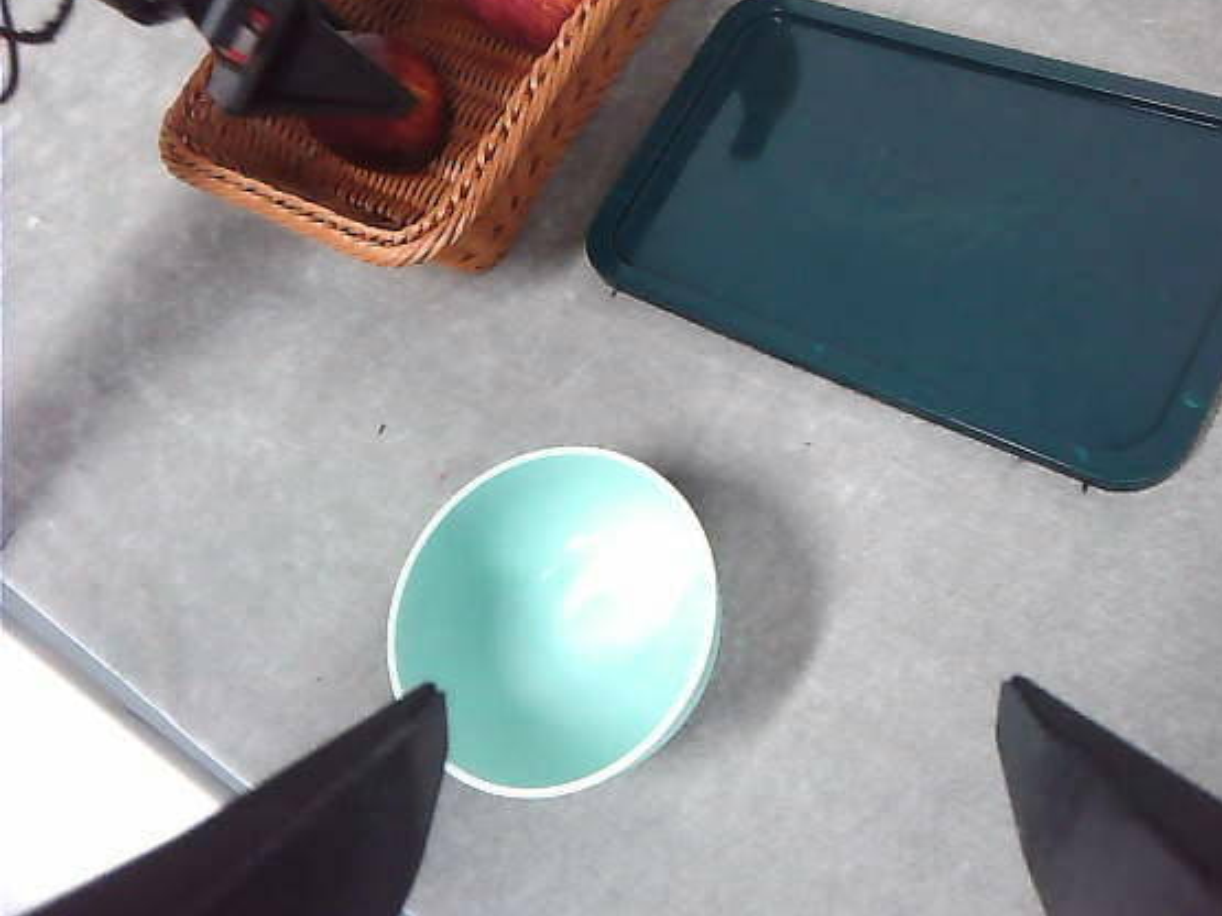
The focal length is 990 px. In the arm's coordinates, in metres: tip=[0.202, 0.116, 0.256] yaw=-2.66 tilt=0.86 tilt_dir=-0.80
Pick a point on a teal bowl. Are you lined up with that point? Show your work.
Teal bowl: pixel (555, 604)
Spot straight below the gripper: (945, 859)
Offset right in the image ≈ -0.142 m
Offset up in the image ≈ 0.096 m
Image right, in the arm's axes = (cos(yaw), sin(yaw)) = (cos(-2.66), sin(-2.66)) = (-0.886, -0.463)
Image up, in the arm's axes = (-sin(yaw), cos(yaw)) = (0.463, -0.886)
Move = offset right · image right + offset up · image up = -0.142 · (-0.886, -0.463) + 0.096 · (0.463, -0.886) = (0.170, -0.019) m
Goal = tip + move = (0.202, 0.116) + (0.170, -0.019) = (0.372, 0.097) m
Length of the move = √(0.170² + (-0.019)²) = 0.171 m
Lined up (within 0.02 m)? 0.171 ≥ 0.02, so no
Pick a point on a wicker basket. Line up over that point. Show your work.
Wicker basket: pixel (456, 212)
Spot straight below the gripper: (945, 859)
Offset right in the image ≈ -0.165 m
Offset up in the image ≈ 0.242 m
Image right, in the arm's axes = (cos(yaw), sin(yaw)) = (cos(-2.66), sin(-2.66)) = (-0.886, -0.463)
Image up, in the arm's axes = (-sin(yaw), cos(yaw)) = (0.463, -0.886)
Move = offset right · image right + offset up · image up = -0.165 · (-0.886, -0.463) + 0.242 · (0.463, -0.886) = (0.258, -0.138) m
Goal = tip + move = (0.202, 0.116) + (0.258, -0.138) = (0.460, -0.022) m
Length of the move = √(0.258² + (-0.138)²) = 0.293 m
Lined up before moving (within 0.02 m)? 0.293 ≥ 0.02, so no
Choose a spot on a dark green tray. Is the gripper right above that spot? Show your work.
Dark green tray: pixel (1024, 247)
Spot straight below the gripper: (945, 859)
Offset right in the image ≈ 0.052 m
Offset up in the image ≈ 0.223 m
Image right, in the arm's axes = (cos(yaw), sin(yaw)) = (cos(-2.66), sin(-2.66)) = (-0.886, -0.463)
Image up, in the arm's axes = (-sin(yaw), cos(yaw)) = (0.463, -0.886)
Move = offset right · image right + offset up · image up = 0.052 · (-0.886, -0.463) + 0.223 · (0.463, -0.886) = (0.057, -0.222) m
Goal = tip + move = (0.202, 0.116) + (0.057, -0.222) = (0.259, -0.106) m
Length of the move = √(0.057² + (-0.222)²) = 0.229 m
Lined up (within 0.02 m)? 0.229 ≥ 0.02, so no
